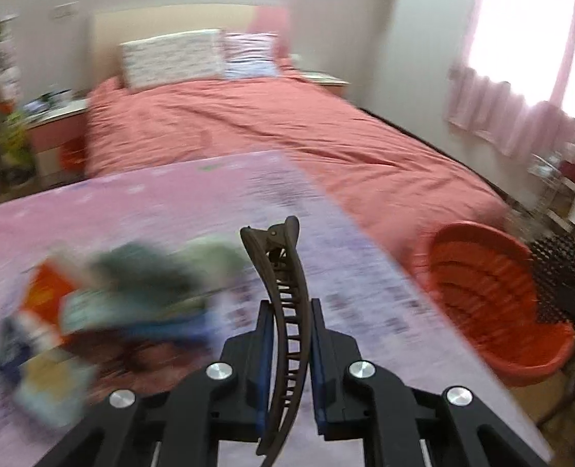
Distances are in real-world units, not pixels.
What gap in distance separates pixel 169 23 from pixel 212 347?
2.195 metres

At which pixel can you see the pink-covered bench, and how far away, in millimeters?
[345,270], 340 millimeters

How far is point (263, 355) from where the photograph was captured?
8.7 cm

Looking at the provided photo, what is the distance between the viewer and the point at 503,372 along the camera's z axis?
0.256m

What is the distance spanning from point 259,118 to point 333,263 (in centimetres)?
124.5

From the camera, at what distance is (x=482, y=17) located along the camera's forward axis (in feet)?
5.564

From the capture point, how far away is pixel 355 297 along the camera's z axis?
0.310m

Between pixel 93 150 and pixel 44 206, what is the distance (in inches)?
38.17

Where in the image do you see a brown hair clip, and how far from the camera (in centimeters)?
[280,311], 10.3 centimeters

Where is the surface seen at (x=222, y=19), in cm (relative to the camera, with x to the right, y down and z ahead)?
(-46.4, -151.9, 183.7)

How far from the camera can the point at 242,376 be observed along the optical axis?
0.255 ft

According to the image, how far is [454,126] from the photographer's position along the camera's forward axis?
2352mm

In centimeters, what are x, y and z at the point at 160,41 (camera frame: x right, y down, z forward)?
(-80.9, -121.7, 162.7)

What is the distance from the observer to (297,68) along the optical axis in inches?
97.57

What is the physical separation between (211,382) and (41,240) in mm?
374

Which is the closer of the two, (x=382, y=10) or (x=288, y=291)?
(x=288, y=291)

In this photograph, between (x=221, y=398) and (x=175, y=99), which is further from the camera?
(x=175, y=99)

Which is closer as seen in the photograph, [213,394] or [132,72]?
[213,394]

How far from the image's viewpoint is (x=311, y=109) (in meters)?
1.587
